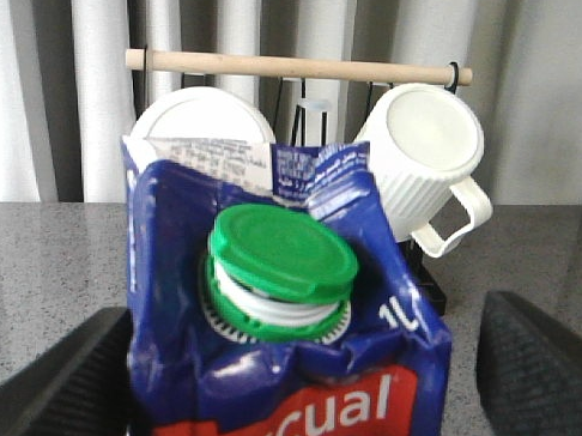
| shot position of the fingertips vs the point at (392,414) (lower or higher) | higher |
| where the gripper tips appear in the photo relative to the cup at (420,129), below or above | below |
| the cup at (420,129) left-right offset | right: 7.0 cm |
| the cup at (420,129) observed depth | 37.8 cm |
